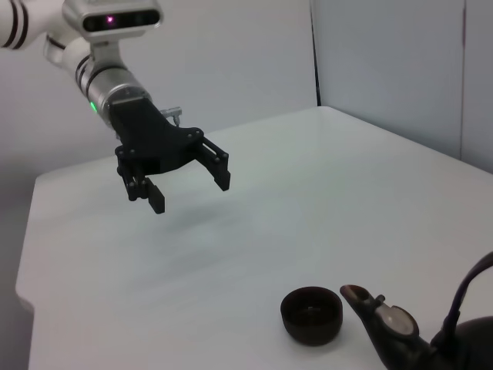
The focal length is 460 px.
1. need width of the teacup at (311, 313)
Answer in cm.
4.9
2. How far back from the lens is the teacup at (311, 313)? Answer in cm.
39.9
